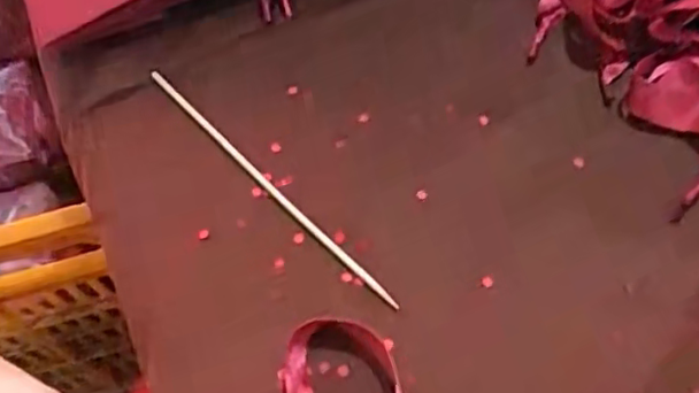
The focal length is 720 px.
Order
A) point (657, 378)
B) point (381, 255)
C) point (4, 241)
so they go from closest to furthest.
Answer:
point (657, 378), point (381, 255), point (4, 241)

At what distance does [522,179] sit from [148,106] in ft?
0.70

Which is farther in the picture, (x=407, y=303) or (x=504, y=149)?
(x=504, y=149)

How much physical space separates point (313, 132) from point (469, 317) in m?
0.13

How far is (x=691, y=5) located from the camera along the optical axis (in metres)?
0.38

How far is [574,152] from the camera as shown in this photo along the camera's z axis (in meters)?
0.38

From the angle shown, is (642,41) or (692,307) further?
(642,41)

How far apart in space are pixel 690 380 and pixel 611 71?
16.8cm

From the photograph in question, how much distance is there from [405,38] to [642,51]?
5.08 inches

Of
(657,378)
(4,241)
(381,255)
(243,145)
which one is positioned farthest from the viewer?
(4,241)

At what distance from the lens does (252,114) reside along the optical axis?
1.340 ft

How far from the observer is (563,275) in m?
0.35

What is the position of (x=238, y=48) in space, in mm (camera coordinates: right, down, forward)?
(-65, -87, 426)

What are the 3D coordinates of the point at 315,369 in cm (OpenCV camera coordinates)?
(-1.6, 8.0, 33.6)

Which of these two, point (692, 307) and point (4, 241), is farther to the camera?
point (4, 241)

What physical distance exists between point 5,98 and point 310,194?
515 millimetres

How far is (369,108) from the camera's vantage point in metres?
0.40

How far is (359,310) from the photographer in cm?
34.8

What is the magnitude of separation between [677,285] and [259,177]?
0.21 m

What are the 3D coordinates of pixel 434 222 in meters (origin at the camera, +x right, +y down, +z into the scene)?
(0.043, 0.013, 0.369)

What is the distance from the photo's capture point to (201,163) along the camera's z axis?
39.2cm

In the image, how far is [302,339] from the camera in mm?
331

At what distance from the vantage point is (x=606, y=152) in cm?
38.0
